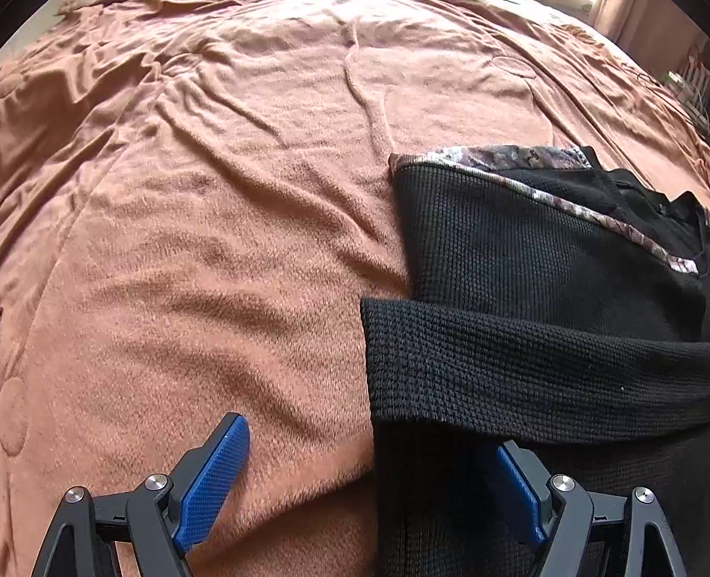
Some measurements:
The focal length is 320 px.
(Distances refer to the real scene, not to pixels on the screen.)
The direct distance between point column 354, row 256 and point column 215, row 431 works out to 4 inches.
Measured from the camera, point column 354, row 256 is 6 inches away.
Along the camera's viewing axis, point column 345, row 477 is 4 inches out.
